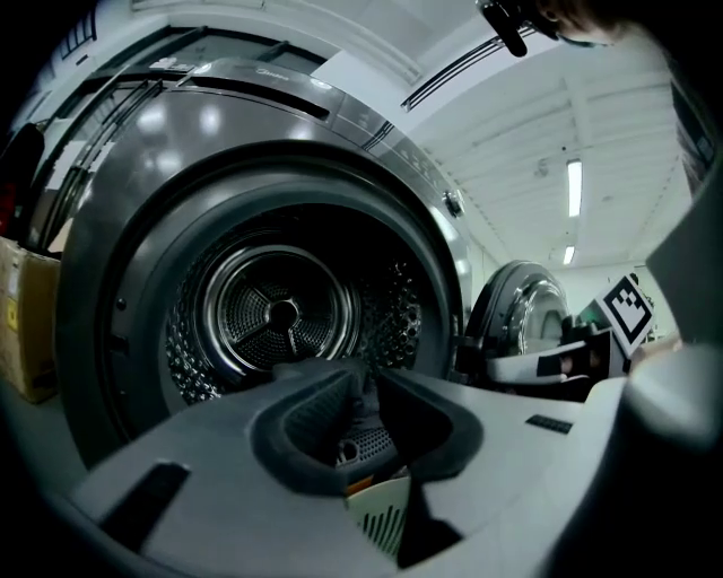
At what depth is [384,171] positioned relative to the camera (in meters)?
0.183

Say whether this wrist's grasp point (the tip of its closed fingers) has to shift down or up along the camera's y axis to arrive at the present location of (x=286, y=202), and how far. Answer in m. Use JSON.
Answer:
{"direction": "up", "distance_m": 0.132}

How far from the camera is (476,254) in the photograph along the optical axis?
2.978 metres

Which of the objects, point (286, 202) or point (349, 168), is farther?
point (349, 168)

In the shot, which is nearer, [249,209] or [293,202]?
[249,209]

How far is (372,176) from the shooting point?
0.610 ft

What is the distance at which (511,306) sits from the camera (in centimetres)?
26.3

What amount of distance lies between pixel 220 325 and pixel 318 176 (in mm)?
525

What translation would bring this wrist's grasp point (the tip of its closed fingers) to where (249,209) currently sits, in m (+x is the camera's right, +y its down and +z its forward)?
(-0.105, -0.120, 0.012)

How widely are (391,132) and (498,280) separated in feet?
1.096

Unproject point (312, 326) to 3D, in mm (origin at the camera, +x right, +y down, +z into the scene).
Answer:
(-187, 146, 608)

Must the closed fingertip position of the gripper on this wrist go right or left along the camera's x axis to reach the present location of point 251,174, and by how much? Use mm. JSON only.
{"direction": "left", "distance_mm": 104}

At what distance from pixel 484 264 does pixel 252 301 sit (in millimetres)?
4091

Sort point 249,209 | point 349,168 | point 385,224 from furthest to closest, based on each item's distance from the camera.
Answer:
point 385,224, point 349,168, point 249,209

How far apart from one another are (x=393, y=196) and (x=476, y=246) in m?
3.665

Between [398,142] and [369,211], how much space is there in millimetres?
140

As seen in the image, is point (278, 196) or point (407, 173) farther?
point (407, 173)

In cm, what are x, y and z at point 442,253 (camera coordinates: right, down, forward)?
(13.6, -5.9, 27.4)

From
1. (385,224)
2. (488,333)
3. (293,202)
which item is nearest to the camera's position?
(293,202)

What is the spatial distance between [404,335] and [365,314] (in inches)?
7.88

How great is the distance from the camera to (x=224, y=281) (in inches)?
17.19

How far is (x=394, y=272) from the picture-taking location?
518 mm

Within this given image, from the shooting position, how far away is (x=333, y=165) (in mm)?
158

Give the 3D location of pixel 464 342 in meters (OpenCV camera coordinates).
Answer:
(0.181, 0.098, 0.268)

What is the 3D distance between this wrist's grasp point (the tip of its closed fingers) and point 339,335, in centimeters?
55.8

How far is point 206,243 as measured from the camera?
0.109 m

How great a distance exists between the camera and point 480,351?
10.09 inches
